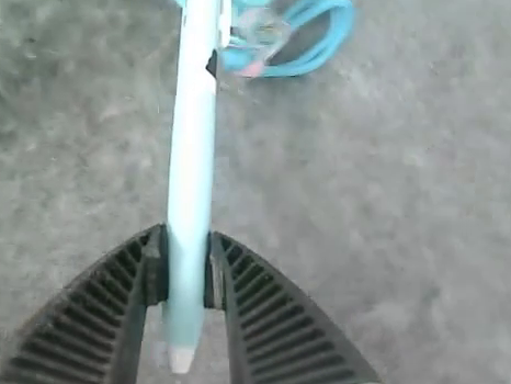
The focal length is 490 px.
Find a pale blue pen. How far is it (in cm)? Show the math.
Position in the image: (195, 100)
Opposite edges: (172, 135), (214, 139)
Size in the image = sqrt((214 - 172)^2 + (139 - 135)^2) = 42 px
Actual size: about 1.1 cm
Distance = focal length * actual size / size in the image = 490 * 1.1 / 42 = 12.8 cm
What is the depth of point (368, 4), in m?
0.321
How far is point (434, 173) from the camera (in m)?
0.323
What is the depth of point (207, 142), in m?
0.135
